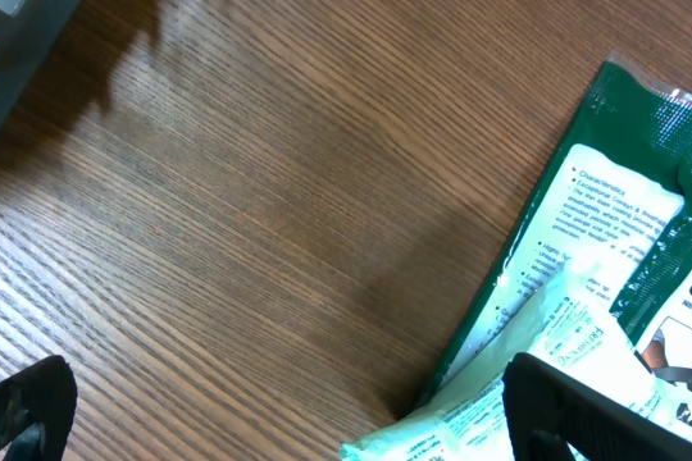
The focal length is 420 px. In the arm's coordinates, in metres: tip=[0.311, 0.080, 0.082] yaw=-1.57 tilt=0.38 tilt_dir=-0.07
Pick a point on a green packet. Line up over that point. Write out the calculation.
Green packet: pixel (617, 191)
Going straight down, the gripper lands at: (284, 290)
Error right in the image ≈ 0.144 m
Error up in the image ≈ 0.047 m
Image right, in the arm's axes = (cos(yaw), sin(yaw)) = (cos(-1.57), sin(-1.57)) = (0.001, -1.000)
Image up, in the arm's axes = (-sin(yaw), cos(yaw)) = (1.000, 0.001)
Move = error right · image right + error up · image up = 0.144 · (0.001, -1.000) + 0.047 · (1.000, 0.001) = (0.047, -0.144) m
New position = tip + move = (0.311, 0.080) + (0.047, -0.144) = (0.358, -0.064) m
Distance to move = √(0.047² + (-0.144)²) = 0.151 m
Lined up already (within 0.02 m)? 0.151 ≥ 0.02, so no
